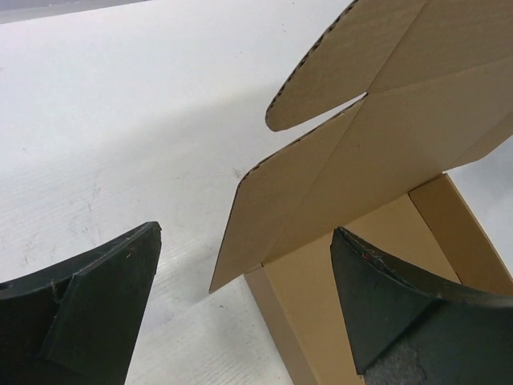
Exercise: find the lateral displacement from the fingertips to the box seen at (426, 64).

Close to 2.9 inches to the right.

